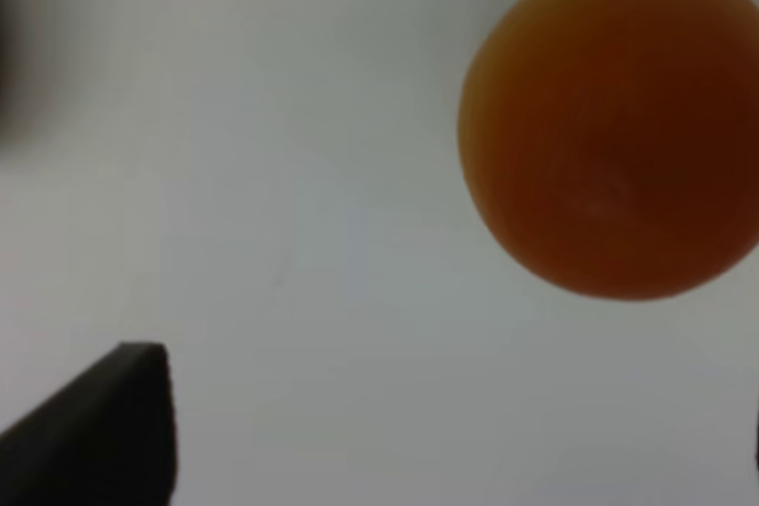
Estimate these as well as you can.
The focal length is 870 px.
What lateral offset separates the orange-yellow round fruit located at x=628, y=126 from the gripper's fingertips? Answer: 3 cm to the right.
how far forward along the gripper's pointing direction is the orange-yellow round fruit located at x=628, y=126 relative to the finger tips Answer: About 5 cm.
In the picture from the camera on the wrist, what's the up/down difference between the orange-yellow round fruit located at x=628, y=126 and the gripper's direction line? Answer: 2 cm up.
